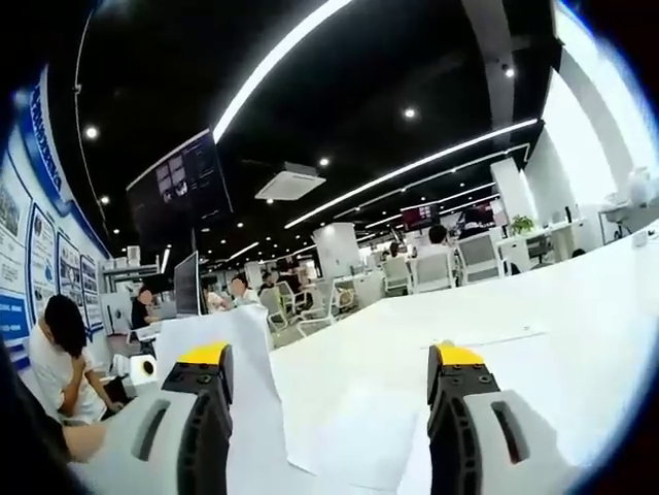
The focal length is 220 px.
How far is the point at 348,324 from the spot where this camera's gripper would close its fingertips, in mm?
752

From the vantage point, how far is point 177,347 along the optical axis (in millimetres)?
268

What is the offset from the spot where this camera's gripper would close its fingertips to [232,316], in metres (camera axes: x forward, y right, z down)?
(0.176, -0.163, 0.046)

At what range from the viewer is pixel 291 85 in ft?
6.037

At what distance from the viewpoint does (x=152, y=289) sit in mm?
3304

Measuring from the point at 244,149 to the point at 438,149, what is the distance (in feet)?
11.709

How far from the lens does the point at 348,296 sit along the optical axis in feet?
12.231

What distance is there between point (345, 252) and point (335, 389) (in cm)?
482.5

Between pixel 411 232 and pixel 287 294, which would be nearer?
pixel 411 232

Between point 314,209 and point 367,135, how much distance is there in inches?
96.58

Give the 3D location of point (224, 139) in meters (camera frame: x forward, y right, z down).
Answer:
(2.355, -1.382, -1.464)

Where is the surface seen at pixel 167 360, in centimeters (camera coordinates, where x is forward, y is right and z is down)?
(24.6, -26.5, 17.8)

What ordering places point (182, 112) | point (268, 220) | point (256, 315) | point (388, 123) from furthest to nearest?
1. point (268, 220)
2. point (388, 123)
3. point (182, 112)
4. point (256, 315)

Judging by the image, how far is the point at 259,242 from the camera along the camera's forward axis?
16.981 ft

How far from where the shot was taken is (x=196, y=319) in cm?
30.7

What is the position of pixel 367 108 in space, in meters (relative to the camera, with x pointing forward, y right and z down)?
(2.453, 0.503, -1.916)

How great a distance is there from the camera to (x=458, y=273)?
226.3 cm

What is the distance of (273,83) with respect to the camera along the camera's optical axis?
1.736 metres

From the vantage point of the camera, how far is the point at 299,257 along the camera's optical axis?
5262 mm

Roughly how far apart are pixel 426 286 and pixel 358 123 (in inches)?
93.75

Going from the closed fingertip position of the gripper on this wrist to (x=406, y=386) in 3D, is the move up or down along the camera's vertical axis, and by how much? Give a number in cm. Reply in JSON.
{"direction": "down", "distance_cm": 17.5}

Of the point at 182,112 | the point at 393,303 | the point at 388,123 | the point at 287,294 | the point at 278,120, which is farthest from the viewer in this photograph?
the point at 287,294

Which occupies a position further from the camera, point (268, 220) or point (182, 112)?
point (268, 220)

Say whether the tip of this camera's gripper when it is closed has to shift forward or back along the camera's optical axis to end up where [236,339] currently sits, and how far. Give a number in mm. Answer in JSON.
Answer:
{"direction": "forward", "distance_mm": 146}

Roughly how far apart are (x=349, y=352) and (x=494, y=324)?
1.271 ft

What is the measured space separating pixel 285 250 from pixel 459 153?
4.742 metres
